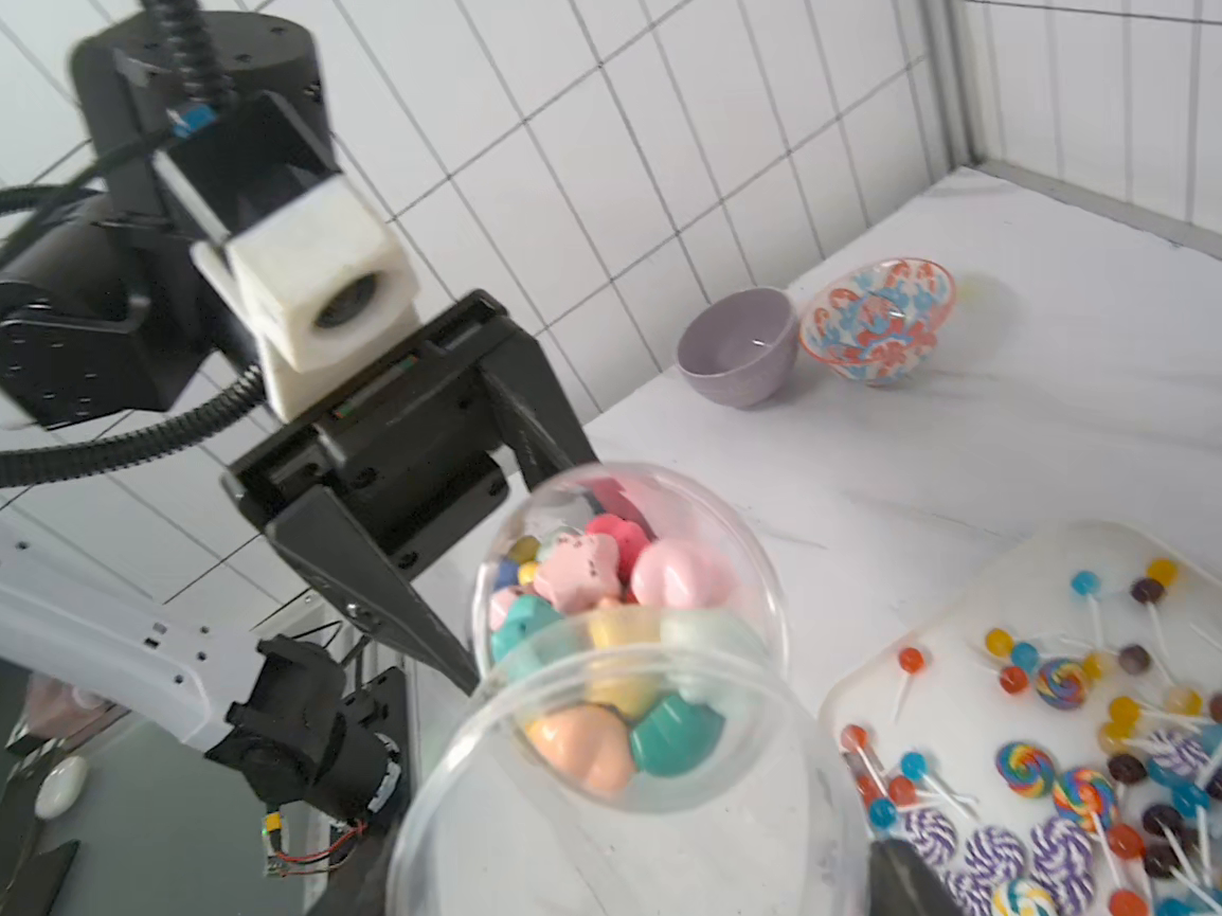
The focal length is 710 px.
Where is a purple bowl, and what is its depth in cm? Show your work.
Position in the image: (720, 340)
Endpoints: (684, 378), (798, 321)
Apparent size = √((798 − 684)² + (378 − 321)²) = 127 px
Actual size ≈ 11.3 cm
Distance = focal length × actual size / apparent size = 710 × 11.3 / 127 = 63.2 cm
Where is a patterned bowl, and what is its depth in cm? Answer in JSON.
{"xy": [876, 319], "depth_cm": 62.3}
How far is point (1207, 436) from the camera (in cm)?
44.0
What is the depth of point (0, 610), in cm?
40.0
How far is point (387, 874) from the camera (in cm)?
8.6
